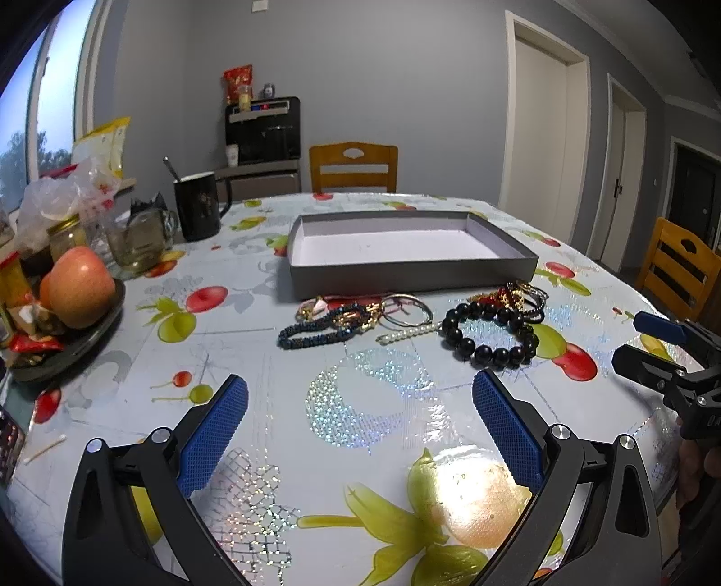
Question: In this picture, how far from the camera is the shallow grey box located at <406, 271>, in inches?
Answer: 10.5

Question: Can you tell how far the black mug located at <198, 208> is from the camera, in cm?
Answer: 40.4

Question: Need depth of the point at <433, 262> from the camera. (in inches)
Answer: 10.5

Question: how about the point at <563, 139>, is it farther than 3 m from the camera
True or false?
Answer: false

